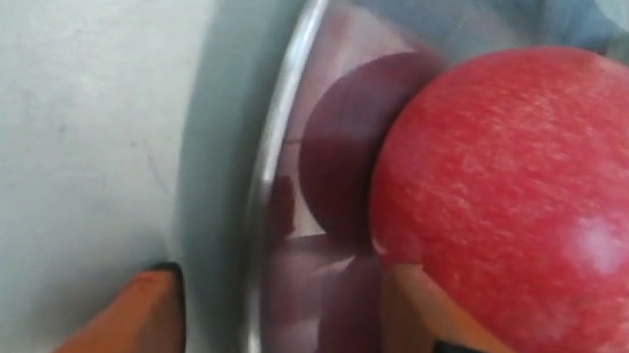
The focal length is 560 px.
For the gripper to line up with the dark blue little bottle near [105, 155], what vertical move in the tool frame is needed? Can't see any dark blue little bottle.
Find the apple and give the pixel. [513, 202]
